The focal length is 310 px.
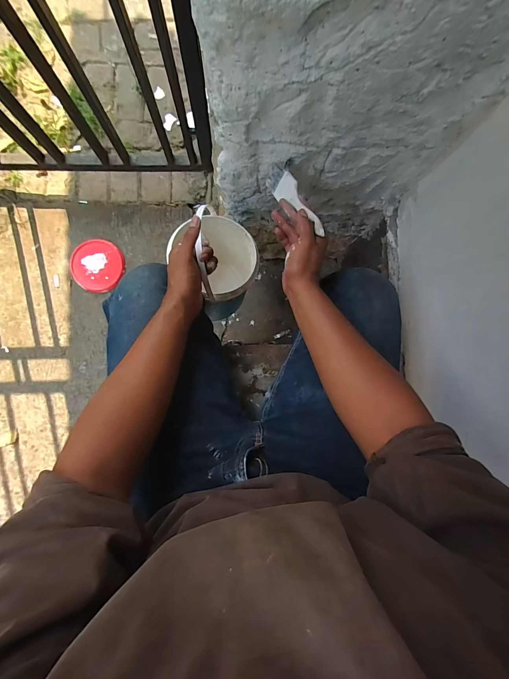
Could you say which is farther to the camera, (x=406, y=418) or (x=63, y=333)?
(x=63, y=333)

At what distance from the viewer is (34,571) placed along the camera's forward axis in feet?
0.766

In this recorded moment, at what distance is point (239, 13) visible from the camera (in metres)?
0.334

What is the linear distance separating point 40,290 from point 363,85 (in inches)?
44.89

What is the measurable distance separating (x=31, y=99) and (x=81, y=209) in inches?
16.89

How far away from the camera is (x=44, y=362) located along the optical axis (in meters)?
1.083

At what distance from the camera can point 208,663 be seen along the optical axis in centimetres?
18.3

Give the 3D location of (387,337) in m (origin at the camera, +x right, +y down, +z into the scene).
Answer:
(0.212, -0.003, 0.495)

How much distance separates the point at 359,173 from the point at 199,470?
0.618 metres

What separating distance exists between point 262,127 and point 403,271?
443 millimetres

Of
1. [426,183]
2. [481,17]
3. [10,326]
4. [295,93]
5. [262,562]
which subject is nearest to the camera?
[262,562]

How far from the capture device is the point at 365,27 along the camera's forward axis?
35.3 centimetres

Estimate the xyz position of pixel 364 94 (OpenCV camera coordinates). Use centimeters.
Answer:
(15.3, -34.1, 43.2)

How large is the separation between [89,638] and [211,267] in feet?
1.494

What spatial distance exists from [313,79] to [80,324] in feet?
3.307

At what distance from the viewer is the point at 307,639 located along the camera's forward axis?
0.610 feet

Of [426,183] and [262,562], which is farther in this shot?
[426,183]

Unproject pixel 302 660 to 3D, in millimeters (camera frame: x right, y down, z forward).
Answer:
(28, 184, 178)

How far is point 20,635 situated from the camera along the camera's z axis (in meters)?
0.195

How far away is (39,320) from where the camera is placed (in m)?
1.087

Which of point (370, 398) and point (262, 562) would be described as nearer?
point (262, 562)

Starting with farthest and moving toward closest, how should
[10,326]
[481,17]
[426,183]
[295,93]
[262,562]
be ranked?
1. [10,326]
2. [426,183]
3. [295,93]
4. [481,17]
5. [262,562]

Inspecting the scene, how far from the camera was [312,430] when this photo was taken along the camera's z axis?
46.3cm
